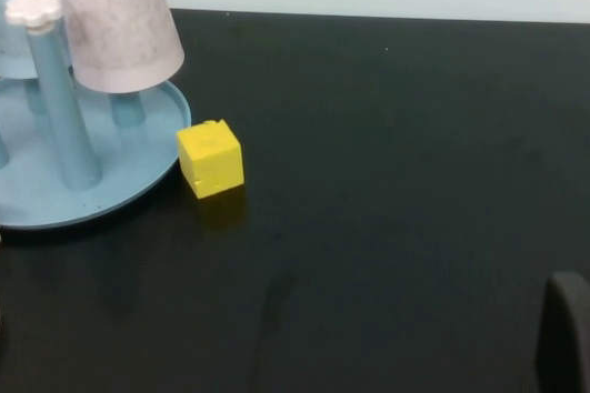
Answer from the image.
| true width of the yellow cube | 0.04 meters. |
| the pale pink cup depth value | 0.37 meters. |
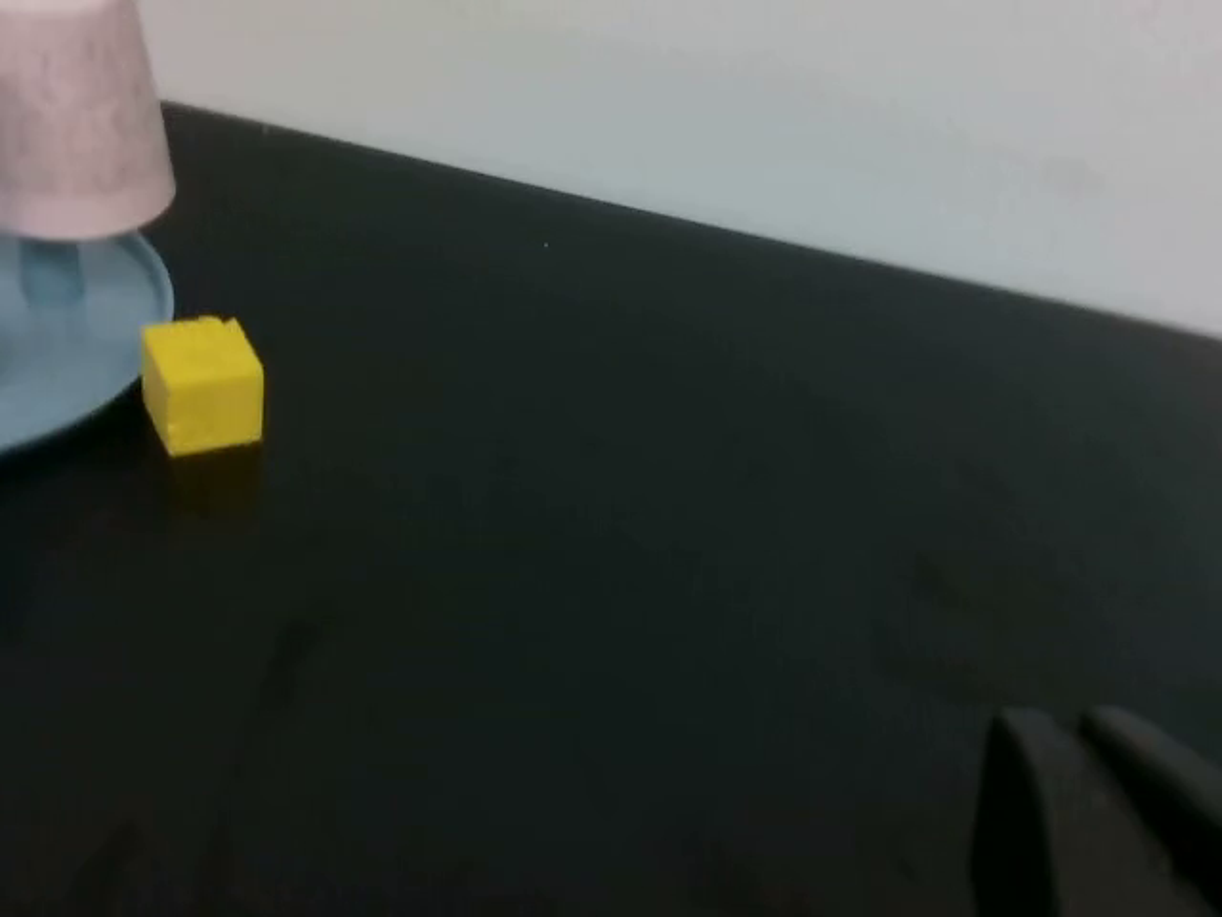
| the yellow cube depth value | 0.36 meters. |
